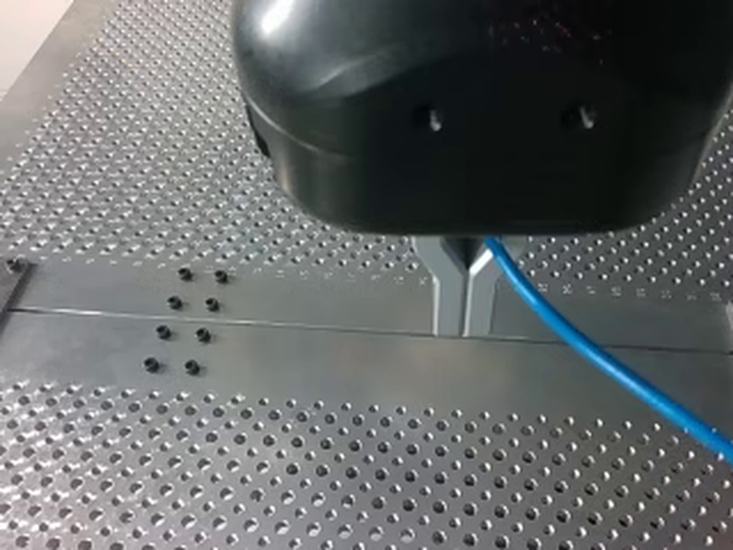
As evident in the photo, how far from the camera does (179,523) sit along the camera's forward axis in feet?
1.476

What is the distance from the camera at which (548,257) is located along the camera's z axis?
23.23 inches

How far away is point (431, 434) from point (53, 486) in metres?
0.253

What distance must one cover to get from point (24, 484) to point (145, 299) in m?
0.164

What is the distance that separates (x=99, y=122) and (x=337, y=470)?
1.510 feet

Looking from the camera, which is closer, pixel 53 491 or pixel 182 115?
pixel 53 491

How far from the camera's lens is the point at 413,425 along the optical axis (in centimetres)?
49.3

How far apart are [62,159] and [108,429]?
1.027 ft

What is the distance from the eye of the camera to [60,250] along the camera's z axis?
0.611m

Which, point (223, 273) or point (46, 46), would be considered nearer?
point (223, 273)

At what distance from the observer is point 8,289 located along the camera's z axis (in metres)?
0.579

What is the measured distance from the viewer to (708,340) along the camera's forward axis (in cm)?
52.8

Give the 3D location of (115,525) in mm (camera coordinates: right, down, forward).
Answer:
(-159, 160, 451)

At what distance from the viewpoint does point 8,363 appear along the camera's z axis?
21.15 inches

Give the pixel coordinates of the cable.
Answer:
[626,383]

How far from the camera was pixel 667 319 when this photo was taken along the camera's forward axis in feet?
1.779

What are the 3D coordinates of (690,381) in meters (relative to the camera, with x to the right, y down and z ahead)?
(0.241, 0.079, 0.503)
